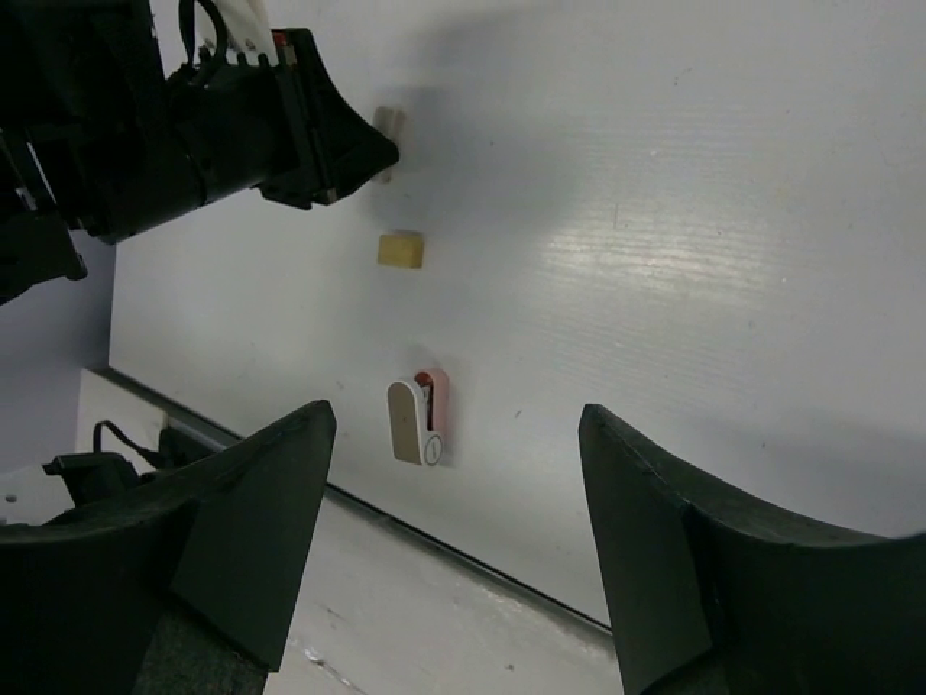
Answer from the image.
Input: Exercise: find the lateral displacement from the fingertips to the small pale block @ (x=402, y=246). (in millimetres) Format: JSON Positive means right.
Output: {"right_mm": -48}
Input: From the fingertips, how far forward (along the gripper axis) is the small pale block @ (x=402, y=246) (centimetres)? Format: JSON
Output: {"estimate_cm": 23.3}
